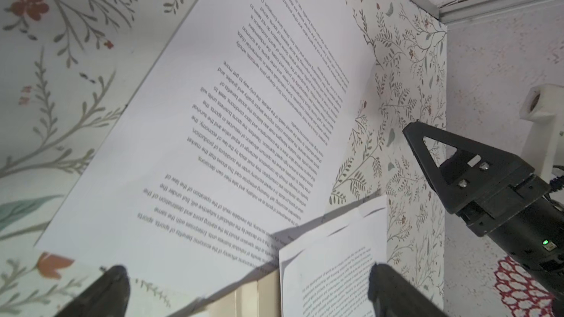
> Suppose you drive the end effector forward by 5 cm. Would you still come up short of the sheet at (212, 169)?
yes
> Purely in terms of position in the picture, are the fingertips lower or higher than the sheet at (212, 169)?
lower
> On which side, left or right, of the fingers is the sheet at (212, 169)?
left
